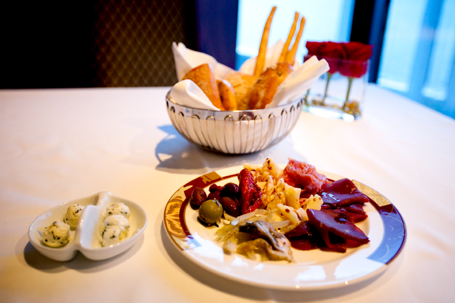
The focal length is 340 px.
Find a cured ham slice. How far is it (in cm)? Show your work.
Pixel: (336, 229)
Edges: (306, 211), (360, 244)
Span in the image = sqrt((360 - 306)**2 + (244 - 211)**2) = 63 px
Physical span ~ 6.9 cm
Depth = focal length * physical span / span in the image = 340 * 6.9 / 63 = 37.2 cm
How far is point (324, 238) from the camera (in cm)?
37.0
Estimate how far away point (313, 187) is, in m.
0.444
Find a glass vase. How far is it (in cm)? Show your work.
Pixel: (339, 90)
Edges: (318, 115), (366, 60)
Span in the image = sqrt((366 - 318)**2 + (115 - 60)**2) = 73 px
Physical span ~ 17.8 cm
Depth = focal length * physical span / span in the image = 340 * 17.8 / 73 = 82.9 cm
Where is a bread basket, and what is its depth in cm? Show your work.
Pixel: (234, 126)
Edges: (174, 126), (293, 126)
Span in the image = 293 - 174 = 119 px
Physical span ~ 18.3 cm
Depth = focal length * physical span / span in the image = 340 * 18.3 / 119 = 52.3 cm
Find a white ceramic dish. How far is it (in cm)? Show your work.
Pixel: (306, 262)
Edges: (168, 235), (397, 253)
Span in the image = sqrt((397 - 168)**2 + (253 - 235)**2) = 230 px
Physical span ~ 23.5 cm
Depth = focal length * physical span / span in the image = 340 * 23.5 / 230 = 34.7 cm
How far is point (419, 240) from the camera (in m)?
0.416
